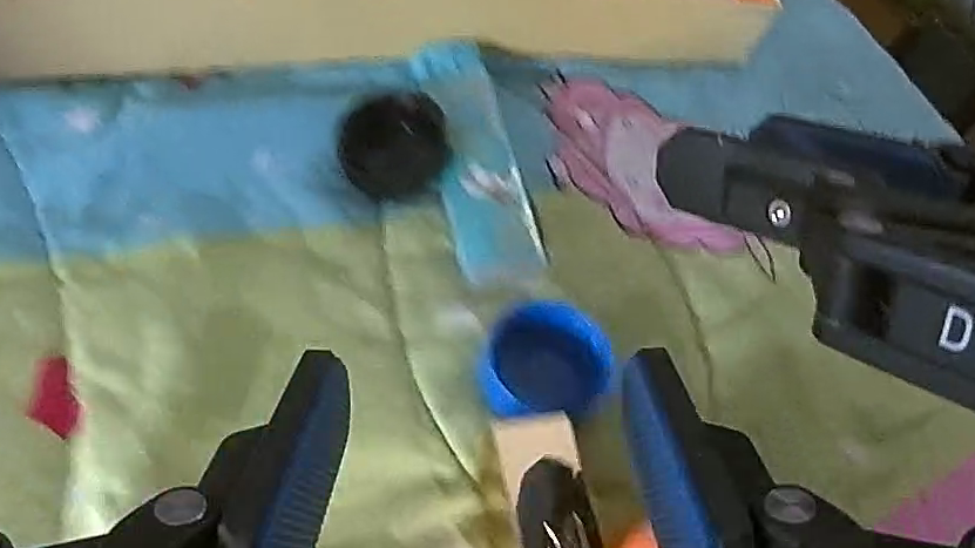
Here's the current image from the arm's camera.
Prompt: If you subtract the horizontal image position of the black cap @ (394, 142) from that of the blue cap @ (543, 359), measured from the left edge, is the result positive?
Response: yes

Prompt: Would pushing the black cap @ (394, 142) to the left, as seen from the camera, move it toward the blue cap @ (543, 359)?
Response: no

